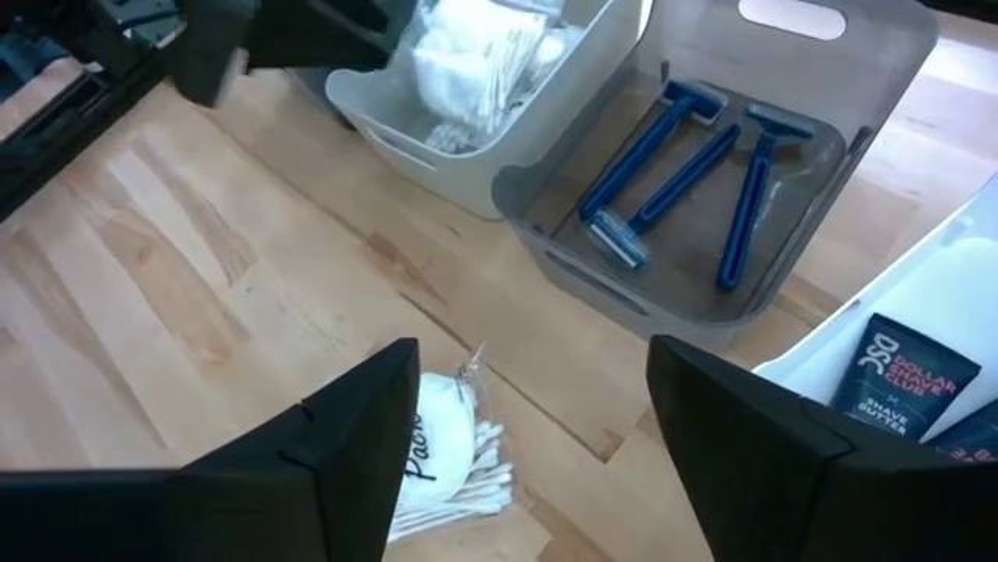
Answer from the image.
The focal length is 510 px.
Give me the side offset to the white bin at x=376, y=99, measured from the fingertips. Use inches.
4 inches left, roughly.
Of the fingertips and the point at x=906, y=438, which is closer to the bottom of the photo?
The point at x=906, y=438 is closer to the bottom edge than the fingertips.
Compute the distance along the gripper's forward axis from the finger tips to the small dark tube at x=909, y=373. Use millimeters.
107 millimeters or so.
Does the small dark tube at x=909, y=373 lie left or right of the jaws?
The small dark tube at x=909, y=373? right.
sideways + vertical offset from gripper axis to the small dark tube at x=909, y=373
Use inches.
Move the gripper 7 inches right and 3 inches down.
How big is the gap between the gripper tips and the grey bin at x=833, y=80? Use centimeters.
About 29 centimeters.
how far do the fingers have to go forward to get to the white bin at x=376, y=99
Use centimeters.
Looks like 30 centimeters.
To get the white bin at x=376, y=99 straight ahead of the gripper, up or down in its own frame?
For pointing at the white bin at x=376, y=99, the required vertical shift in the gripper's own frame is up.
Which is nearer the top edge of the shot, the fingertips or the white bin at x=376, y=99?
The white bin at x=376, y=99 is nearer the top of the shot than the fingertips.
